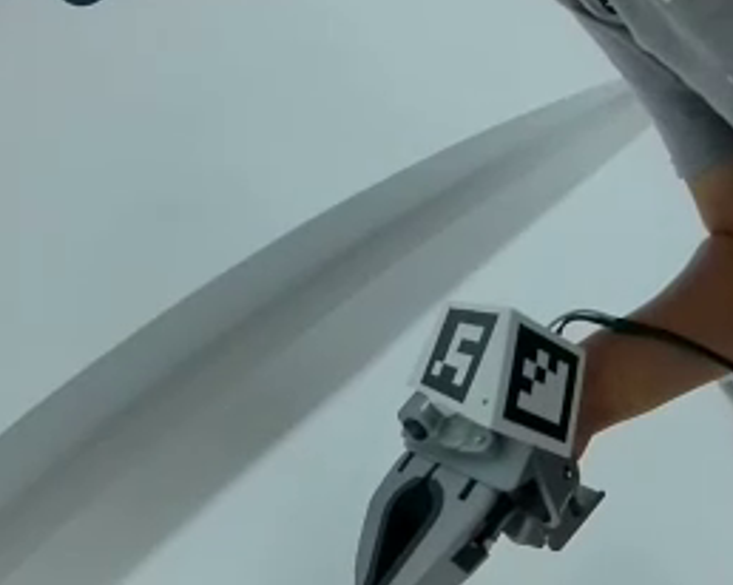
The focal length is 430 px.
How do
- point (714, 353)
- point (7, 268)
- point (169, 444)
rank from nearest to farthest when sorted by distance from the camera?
1. point (714, 353)
2. point (7, 268)
3. point (169, 444)

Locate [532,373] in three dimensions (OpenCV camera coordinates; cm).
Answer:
(9.3, 4.2, 22.9)

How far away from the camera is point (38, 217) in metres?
0.392

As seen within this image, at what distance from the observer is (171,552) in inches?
15.35

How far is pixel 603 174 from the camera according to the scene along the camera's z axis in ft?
3.654

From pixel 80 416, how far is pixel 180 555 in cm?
19.3

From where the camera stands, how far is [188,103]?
0.530m

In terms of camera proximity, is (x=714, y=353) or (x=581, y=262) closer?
(x=714, y=353)

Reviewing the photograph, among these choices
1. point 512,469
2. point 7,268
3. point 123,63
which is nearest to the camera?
point 512,469

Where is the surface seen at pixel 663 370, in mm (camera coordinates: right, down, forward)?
(209, 44, 268)

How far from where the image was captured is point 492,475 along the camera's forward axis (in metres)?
0.223

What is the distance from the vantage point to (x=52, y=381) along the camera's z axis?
1.029 ft

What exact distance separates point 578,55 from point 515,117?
0.583 meters

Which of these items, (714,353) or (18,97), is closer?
(714,353)

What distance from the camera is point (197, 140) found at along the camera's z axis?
19.67 inches

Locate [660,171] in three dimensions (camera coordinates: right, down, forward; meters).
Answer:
(0.924, -0.428, 1.274)

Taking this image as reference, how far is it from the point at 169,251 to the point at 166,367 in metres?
0.138

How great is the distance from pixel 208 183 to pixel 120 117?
6.21 inches

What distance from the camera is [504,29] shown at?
3.344 feet

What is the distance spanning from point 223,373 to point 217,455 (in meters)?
0.110

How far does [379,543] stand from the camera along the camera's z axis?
0.241m

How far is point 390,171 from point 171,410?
1.344 ft

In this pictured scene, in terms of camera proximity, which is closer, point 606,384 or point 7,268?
point 606,384
